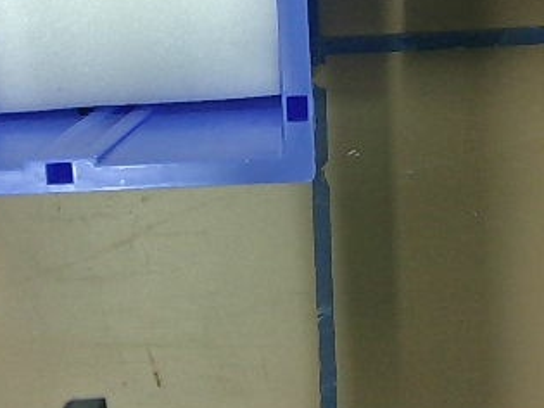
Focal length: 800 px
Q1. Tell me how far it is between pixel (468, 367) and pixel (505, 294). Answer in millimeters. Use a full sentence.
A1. A straight line from pixel (468, 367) to pixel (505, 294) would be 50 millimeters long.

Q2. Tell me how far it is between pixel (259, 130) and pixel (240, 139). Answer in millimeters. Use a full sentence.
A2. A straight line from pixel (259, 130) to pixel (240, 139) would be 16 millimeters long.

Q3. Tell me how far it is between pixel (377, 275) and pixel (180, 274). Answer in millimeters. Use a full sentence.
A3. A straight line from pixel (377, 275) to pixel (180, 274) would be 116 millimeters long.

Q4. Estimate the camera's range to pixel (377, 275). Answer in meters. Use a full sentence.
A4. The distance from the camera to pixel (377, 275) is 0.474 meters.

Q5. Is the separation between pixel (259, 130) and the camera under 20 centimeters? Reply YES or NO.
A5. NO

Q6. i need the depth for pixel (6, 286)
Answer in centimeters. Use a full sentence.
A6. In camera coordinates, pixel (6, 286) has a depth of 48.6 centimeters.

